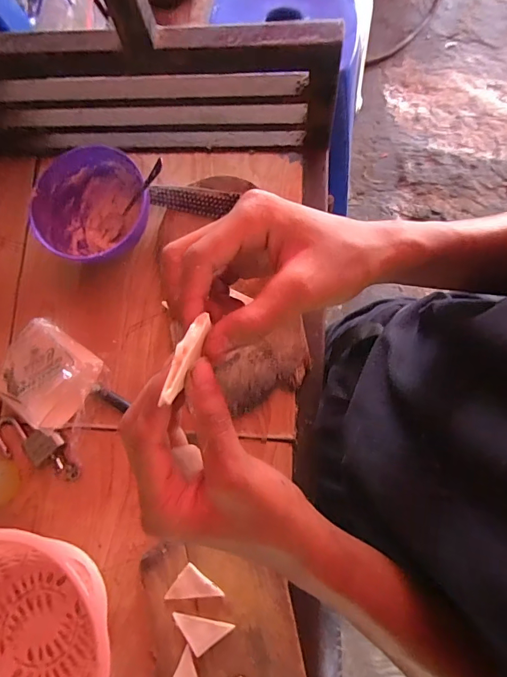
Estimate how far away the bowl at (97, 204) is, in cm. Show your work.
Edges: (29, 206), (150, 206)
Physical span ≈ 16.2 cm
Apparent span = 150 - 29 = 121 px
Focal length ≈ 420 px
Distance from the camera = focal length * physical span / apparent span = 420 * 16.2 / 121 = 56.2 cm
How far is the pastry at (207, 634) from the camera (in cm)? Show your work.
Edges: (172, 615), (235, 628)
Physical span ≈ 7.1 cm
Apparent span = sqrt((235 - 172)^2 + (628 - 615)^2) = 64 px
Distance from the camera = focal length * physical span / apparent span = 420 * 7.1 / 64 = 46.6 cm
